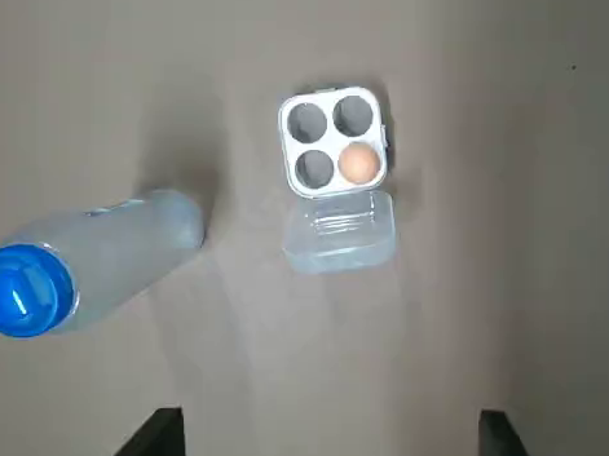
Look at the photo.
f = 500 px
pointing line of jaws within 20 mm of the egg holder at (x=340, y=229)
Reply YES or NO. NO
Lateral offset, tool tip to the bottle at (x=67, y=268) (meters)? That's 0.196 m left.
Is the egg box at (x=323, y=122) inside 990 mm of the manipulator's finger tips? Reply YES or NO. YES
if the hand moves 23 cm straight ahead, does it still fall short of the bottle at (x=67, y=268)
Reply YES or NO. NO
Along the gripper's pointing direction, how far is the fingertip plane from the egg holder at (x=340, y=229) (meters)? The egg holder at (x=340, y=229) is 0.376 m ahead.
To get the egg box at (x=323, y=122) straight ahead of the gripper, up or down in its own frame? You'd move up.
